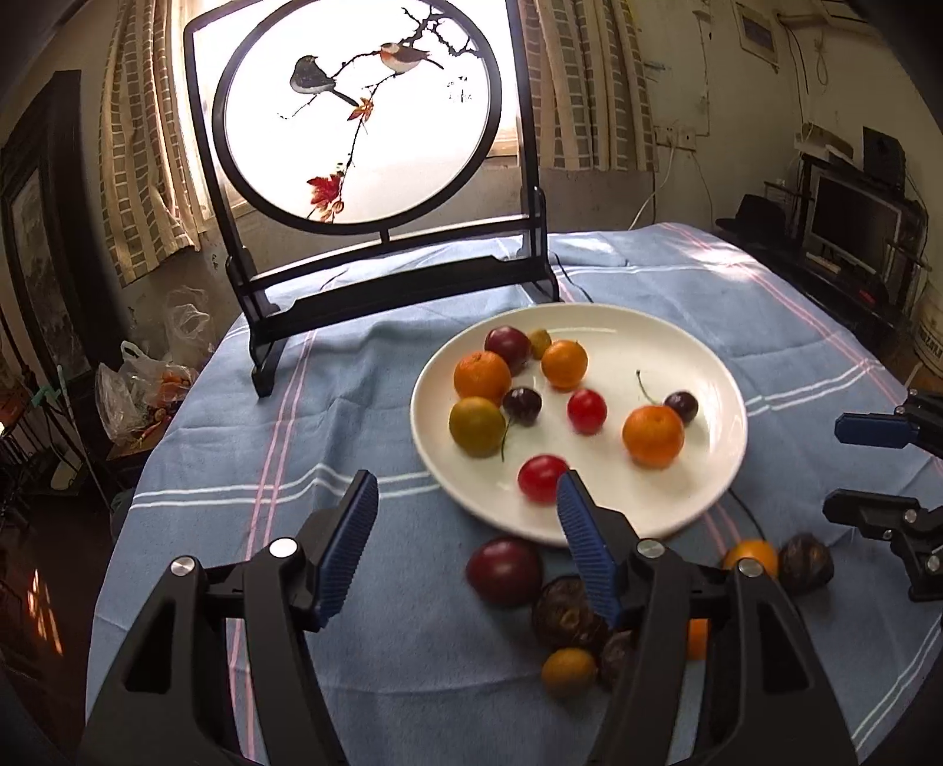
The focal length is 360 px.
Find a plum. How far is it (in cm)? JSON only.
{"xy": [505, 345], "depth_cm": 30.3}
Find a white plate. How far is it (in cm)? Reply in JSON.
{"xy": [696, 348], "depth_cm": 27.1}
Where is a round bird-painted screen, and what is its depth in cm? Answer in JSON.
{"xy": [360, 112], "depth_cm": 27.1}
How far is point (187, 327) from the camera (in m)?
0.817
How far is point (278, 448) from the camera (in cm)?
28.1
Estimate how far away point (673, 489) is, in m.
0.201
